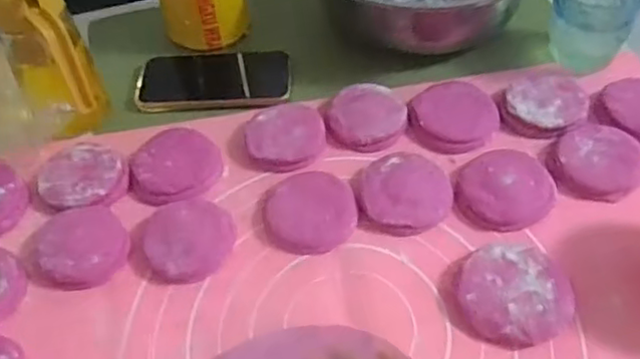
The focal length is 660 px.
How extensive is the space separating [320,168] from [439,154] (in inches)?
4.51

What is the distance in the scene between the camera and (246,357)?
0.499m

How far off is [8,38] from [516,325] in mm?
496

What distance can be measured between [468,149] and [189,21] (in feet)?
1.050

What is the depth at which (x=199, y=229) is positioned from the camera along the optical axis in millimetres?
559

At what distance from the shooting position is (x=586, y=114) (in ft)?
2.042

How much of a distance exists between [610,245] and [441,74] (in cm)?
28.1

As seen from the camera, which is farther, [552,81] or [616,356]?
[552,81]

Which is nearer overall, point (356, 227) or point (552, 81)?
point (356, 227)

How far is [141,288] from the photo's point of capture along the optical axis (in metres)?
0.546

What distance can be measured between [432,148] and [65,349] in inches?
14.24

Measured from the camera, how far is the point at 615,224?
1.810 ft

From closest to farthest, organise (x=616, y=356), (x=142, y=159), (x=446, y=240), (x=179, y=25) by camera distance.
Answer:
(x=616, y=356), (x=446, y=240), (x=142, y=159), (x=179, y=25)

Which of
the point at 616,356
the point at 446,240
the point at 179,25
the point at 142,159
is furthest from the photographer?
the point at 179,25

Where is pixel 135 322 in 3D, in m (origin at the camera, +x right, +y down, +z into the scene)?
(-0.146, 0.114, 0.527)

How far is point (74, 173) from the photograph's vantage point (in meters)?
0.607

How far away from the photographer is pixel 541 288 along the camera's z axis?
1.669 feet

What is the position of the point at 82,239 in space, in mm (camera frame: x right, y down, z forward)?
(-200, 50, 560)

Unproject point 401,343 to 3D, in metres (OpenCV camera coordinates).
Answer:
(0.063, 0.126, 0.508)

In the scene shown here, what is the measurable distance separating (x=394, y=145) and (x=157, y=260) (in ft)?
0.793

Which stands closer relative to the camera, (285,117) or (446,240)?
(446,240)

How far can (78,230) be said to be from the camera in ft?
1.857

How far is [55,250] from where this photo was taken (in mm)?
551
